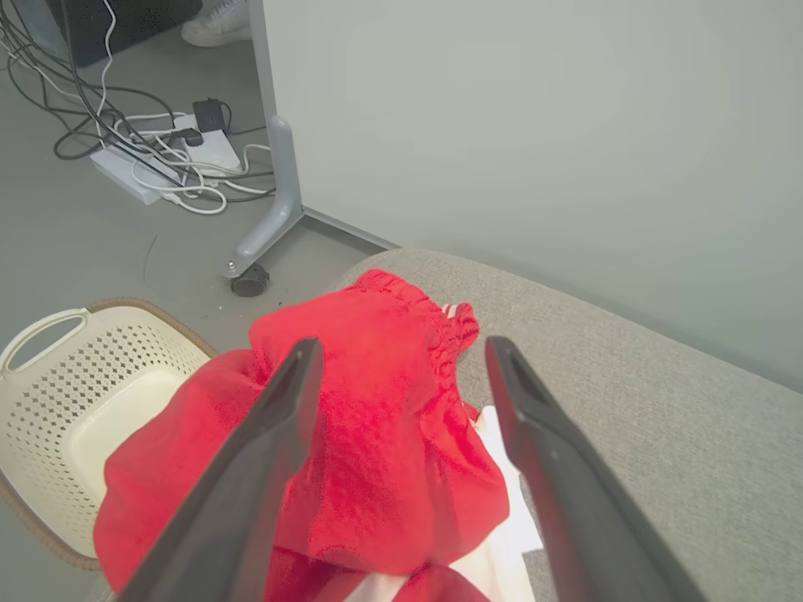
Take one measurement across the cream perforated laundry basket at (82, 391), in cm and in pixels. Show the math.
Physical size: about 26.7 cm
Endpoints: (16, 514), (133, 298)
Size in the image = sqrt((133 - 16)^2 + (514 - 298)^2) = 246 px
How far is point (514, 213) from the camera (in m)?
0.57
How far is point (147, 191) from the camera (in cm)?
84.1
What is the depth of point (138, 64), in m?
1.17
